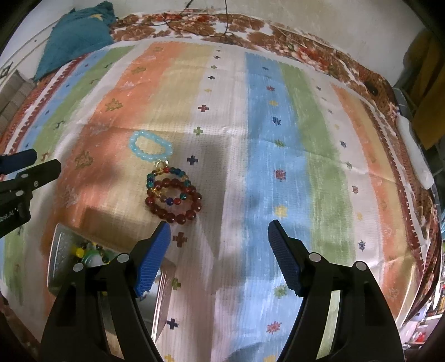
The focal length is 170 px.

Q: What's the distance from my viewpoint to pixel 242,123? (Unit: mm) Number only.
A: 288
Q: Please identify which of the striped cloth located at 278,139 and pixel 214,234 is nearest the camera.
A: pixel 214,234
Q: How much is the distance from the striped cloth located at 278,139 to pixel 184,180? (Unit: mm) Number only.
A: 177
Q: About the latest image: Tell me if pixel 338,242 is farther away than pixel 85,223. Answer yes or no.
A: yes
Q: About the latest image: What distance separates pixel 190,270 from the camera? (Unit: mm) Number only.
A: 183
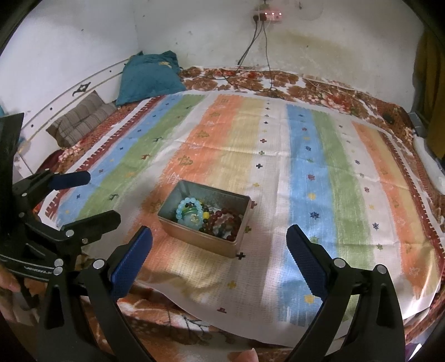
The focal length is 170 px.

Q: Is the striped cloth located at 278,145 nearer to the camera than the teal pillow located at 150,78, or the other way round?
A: striped cloth
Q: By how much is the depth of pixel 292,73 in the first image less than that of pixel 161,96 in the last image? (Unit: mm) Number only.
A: 360
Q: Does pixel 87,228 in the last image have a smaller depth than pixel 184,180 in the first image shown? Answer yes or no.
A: yes
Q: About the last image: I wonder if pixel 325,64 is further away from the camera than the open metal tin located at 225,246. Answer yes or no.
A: yes
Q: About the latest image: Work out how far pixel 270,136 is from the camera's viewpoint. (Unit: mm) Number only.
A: 503
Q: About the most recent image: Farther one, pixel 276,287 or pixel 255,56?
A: pixel 255,56
